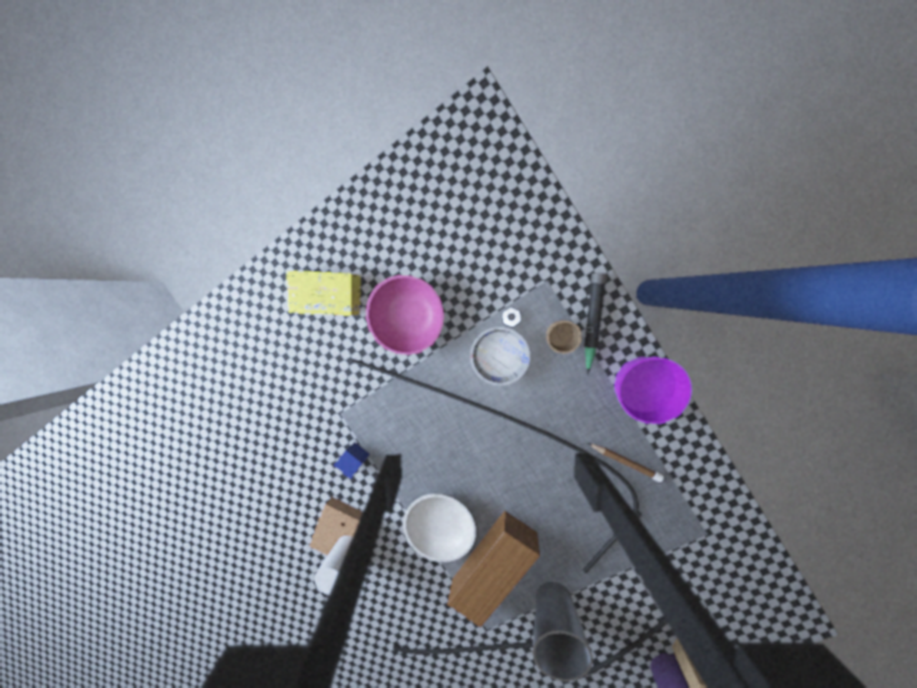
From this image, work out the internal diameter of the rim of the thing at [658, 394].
3 in
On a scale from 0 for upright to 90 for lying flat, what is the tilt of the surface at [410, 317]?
90°
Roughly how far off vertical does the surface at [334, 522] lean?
89°
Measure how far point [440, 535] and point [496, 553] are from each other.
4 in
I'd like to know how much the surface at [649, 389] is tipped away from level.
0°
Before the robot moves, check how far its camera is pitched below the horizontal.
78°
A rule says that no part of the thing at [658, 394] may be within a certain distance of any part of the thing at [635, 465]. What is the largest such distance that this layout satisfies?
2 in
